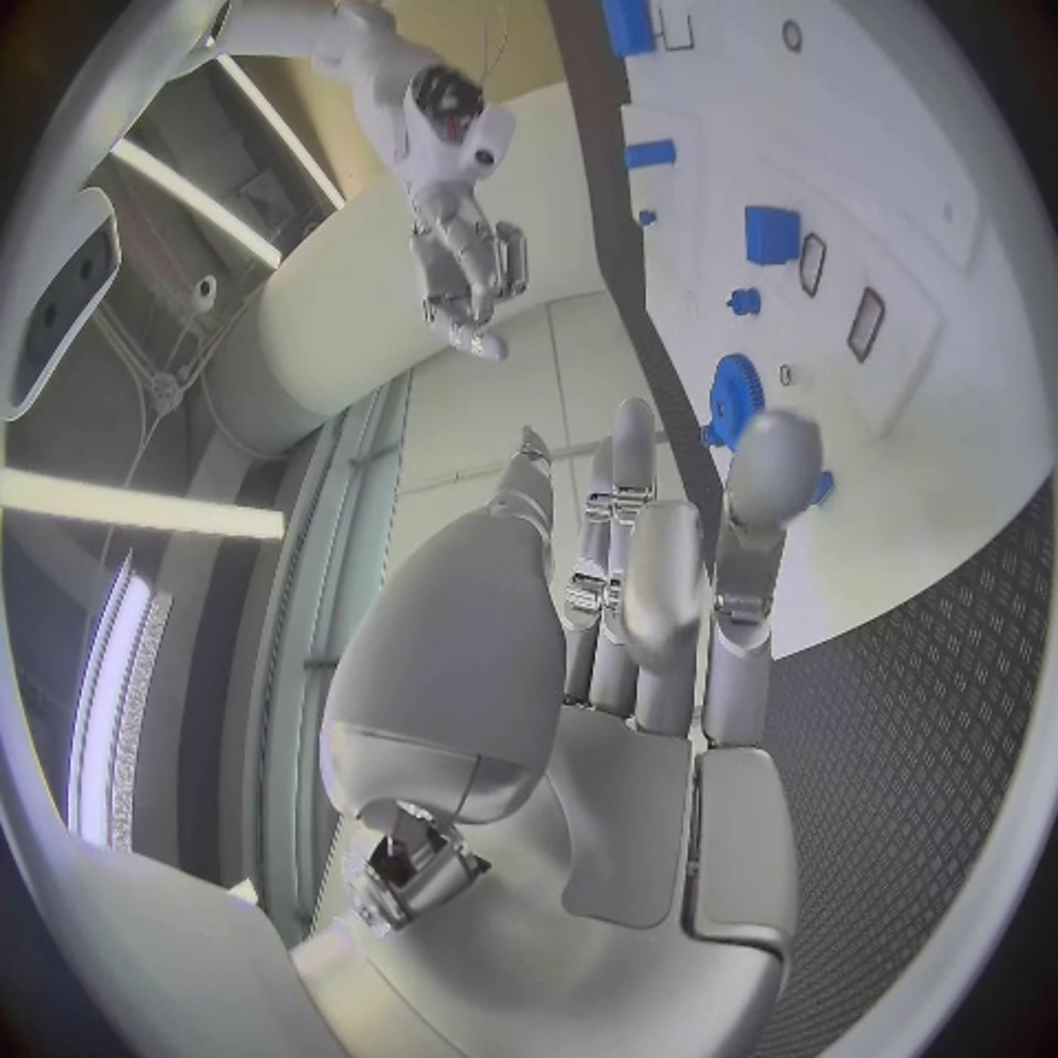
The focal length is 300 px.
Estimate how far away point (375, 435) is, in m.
2.01
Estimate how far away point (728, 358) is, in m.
0.18
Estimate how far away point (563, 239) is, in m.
1.24
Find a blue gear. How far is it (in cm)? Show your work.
Pixel: (737, 395)
Edge pixels: (727, 445), (746, 357)
Apparent span = √((746 − 727)² + (445 − 357)²) = 90 px
Real span ≈ 5.5 cm
Distance from the camera = focal length × real span ÷ apparent span = 300 × 5.5 ÷ 90 = 18.3 cm
